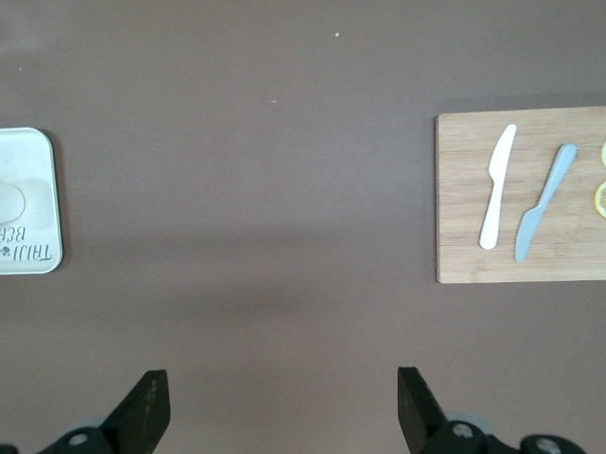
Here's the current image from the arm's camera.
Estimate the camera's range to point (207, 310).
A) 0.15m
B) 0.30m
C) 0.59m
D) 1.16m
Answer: C) 0.59m
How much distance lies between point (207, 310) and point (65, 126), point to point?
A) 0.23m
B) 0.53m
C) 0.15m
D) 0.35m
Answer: D) 0.35m
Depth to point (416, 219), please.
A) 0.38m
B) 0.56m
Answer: B) 0.56m
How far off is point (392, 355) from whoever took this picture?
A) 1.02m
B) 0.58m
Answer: B) 0.58m
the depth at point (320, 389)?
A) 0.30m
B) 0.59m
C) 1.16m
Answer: B) 0.59m
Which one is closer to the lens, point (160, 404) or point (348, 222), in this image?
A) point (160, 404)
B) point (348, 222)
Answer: A) point (160, 404)
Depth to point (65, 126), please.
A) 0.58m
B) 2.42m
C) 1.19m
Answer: A) 0.58m
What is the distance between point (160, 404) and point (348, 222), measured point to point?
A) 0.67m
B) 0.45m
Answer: B) 0.45m
